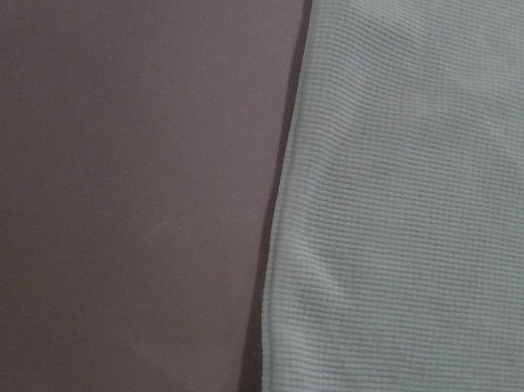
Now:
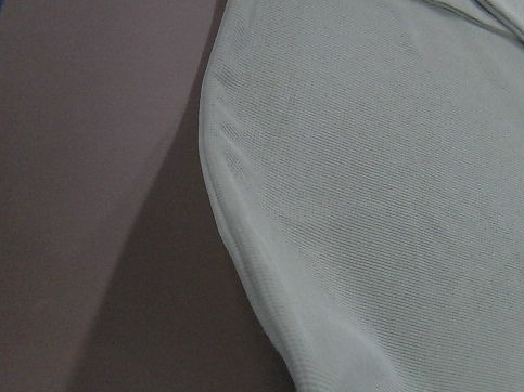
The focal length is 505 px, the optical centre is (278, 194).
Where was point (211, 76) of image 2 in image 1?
out of view
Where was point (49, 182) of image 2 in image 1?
[140, 62]
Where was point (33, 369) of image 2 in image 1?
[158, 320]
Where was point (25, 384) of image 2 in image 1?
[151, 341]
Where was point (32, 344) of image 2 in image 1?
[151, 287]
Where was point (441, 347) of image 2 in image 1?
out of view
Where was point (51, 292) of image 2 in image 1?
[166, 214]
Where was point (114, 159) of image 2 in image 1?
[223, 23]
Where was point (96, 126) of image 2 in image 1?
out of view
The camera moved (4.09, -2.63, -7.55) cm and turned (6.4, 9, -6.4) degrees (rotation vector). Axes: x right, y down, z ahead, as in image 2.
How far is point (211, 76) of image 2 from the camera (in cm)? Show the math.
Same point in image 1: out of view, so can't triangulate
Depth ≈ 28.4 cm
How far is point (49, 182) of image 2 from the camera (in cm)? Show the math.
Same point in image 1: (140, 62)
Lens distortion: small
With the camera's turn undone = (140, 62) rotated by (-6.4, -9, 6.4) degrees = (68, 96)
Disparity in y = 96 - 182 = -86 px
Pixels from centre = 96 - 194 = -98 px
Depth = (focal length × move down - pixels from centre × move ahead) / disparity = (505 × (-2.63) - (-98) × (-7.55)) / (-86) = (-1328.15 - 739.9) / (-86) = -2068.05 / (-86) = 24.0 cm
